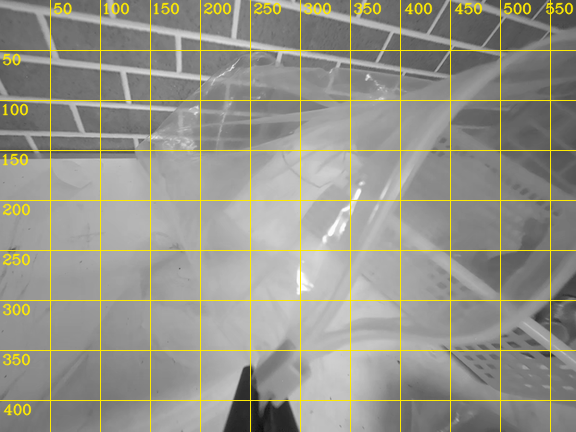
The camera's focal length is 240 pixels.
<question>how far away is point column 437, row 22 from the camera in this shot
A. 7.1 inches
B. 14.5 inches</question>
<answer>B. 14.5 inches</answer>
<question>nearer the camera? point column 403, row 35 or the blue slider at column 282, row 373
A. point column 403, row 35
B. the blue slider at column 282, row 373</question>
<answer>B. the blue slider at column 282, row 373</answer>
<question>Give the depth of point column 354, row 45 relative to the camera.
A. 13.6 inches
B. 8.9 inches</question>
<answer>A. 13.6 inches</answer>
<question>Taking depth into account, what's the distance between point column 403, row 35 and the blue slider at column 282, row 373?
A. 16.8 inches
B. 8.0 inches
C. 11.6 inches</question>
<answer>A. 16.8 inches</answer>
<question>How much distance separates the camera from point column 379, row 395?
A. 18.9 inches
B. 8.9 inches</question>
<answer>B. 8.9 inches</answer>
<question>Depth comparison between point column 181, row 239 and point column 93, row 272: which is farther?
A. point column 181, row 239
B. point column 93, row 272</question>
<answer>A. point column 181, row 239</answer>
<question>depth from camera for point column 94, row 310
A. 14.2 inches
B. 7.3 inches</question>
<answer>B. 7.3 inches</answer>
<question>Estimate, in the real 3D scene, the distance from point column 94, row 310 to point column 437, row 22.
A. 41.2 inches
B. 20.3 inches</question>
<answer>B. 20.3 inches</answer>
